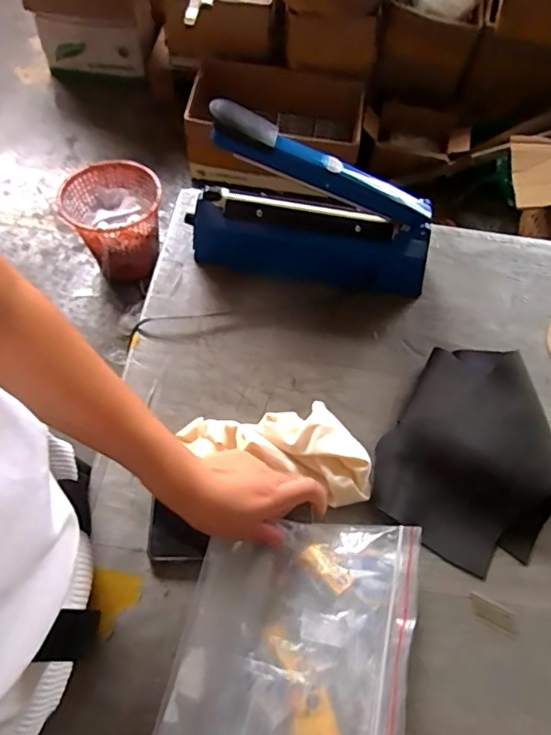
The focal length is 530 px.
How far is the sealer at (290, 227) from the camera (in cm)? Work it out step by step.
Endpoints: (198, 200), (430, 240)
True span ≈ 27.7 cm
Span in the image = sqrt((430 - 198)^2 + (240 - 200)^2) = 235 px
Depth = focal length * true span / span in the image = 530 * 27.7 / 235 = 62.5 cm
